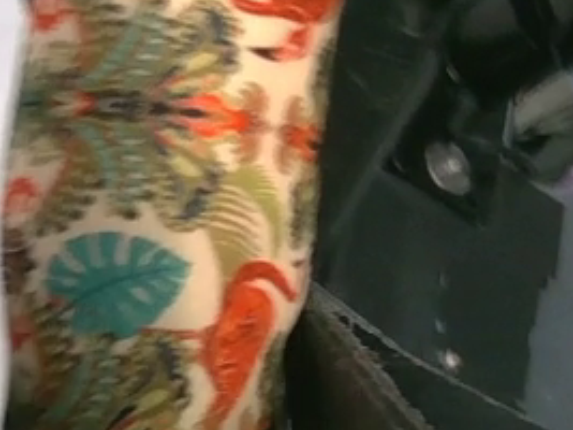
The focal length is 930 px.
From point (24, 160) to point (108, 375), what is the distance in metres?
0.03

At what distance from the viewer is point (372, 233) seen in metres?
0.48

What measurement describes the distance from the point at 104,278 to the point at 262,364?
2.3cm

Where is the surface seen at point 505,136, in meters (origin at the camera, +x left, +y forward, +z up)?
(-0.122, 0.561, 0.045)

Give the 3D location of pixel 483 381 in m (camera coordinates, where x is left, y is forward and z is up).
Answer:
(-0.097, 0.494, -0.084)

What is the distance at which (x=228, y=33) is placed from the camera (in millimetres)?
110

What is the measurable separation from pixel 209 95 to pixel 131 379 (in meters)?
0.03

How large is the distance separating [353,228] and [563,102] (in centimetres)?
20.3

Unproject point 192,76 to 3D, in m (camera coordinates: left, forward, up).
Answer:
(0.011, 0.108, 0.016)

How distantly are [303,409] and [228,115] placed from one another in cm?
4.6

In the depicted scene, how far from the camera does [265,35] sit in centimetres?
11.2

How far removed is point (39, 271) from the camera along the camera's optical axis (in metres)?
0.11

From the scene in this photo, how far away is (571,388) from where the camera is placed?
53.3 centimetres

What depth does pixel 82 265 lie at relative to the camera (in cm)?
10.8

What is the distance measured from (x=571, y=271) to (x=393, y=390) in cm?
48.9

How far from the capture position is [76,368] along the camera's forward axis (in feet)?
0.36

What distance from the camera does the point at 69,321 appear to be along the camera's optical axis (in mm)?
109

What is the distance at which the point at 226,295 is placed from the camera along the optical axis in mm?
111
